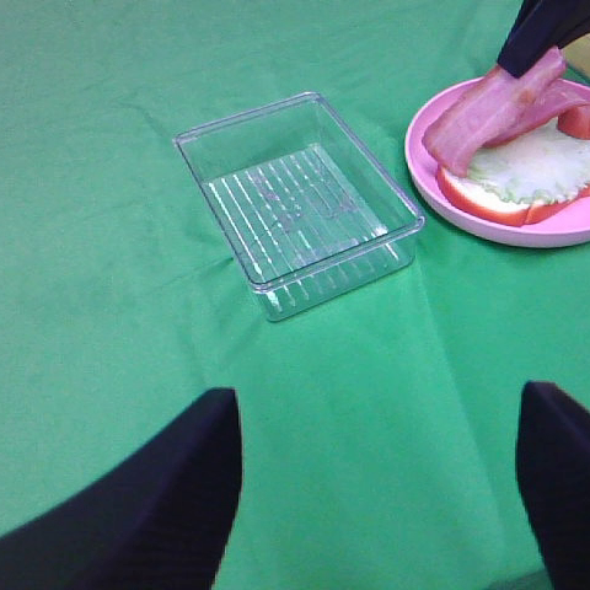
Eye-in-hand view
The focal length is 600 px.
| lateral correction for the pink meat strip located at 489,110 | right |
| gripper approach distance the pink meat strip located at 489,110 (centimetres) | 37.9 |
| the pink meat strip located at 489,110 vertical alignment error from the gripper axis, hand camera (centimetres; use signs: + is down) | -2.0 |
